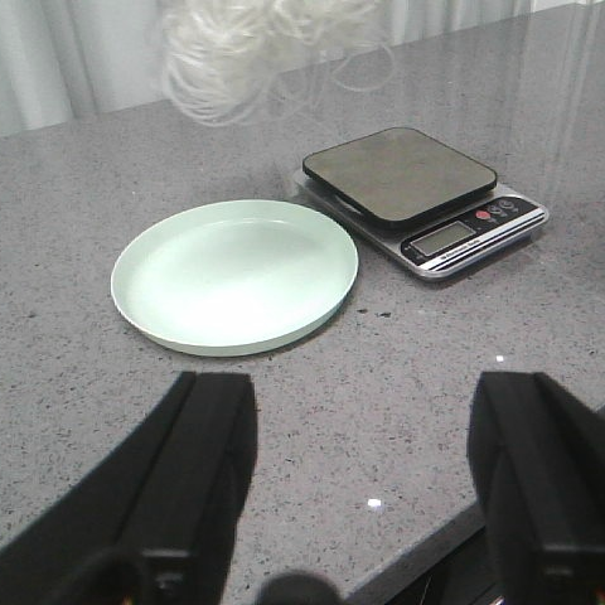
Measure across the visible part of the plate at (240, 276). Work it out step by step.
True size ≈ 17.8 cm
Edges: (111, 288), (357, 268)
Size in pixels = √((357 − 111)² + (288 − 268)²) = 247 px
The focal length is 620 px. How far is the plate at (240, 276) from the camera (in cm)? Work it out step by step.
Distance = focal length × true size ÷ size in pixels = 620 × 17.8 ÷ 247 = 44.7 cm
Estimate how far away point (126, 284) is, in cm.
45.9
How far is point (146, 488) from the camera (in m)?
0.081
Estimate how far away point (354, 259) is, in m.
0.472
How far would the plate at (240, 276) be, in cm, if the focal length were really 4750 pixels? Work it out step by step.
Distance = focal length × true size ÷ size in pixels = 4750 × 17.8 ÷ 247 = 342.3 cm
